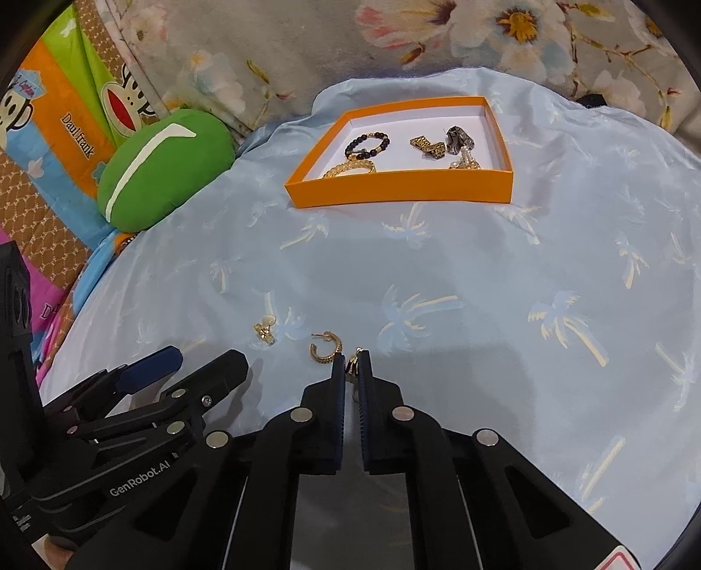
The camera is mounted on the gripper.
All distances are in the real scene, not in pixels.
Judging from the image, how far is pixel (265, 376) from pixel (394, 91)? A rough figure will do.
0.42 m
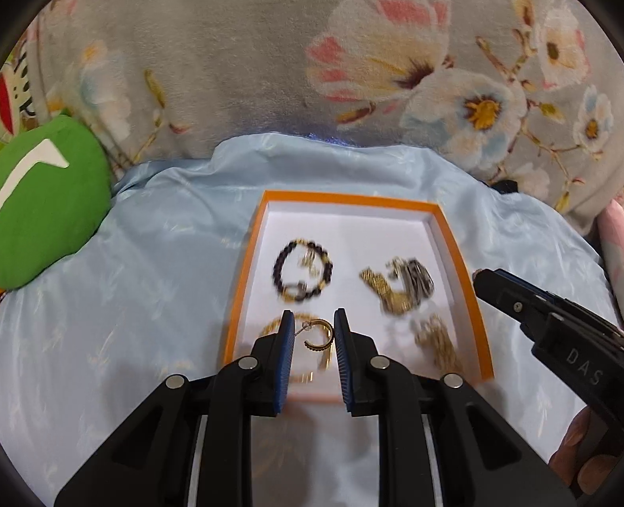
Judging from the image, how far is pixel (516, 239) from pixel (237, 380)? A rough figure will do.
0.39 m
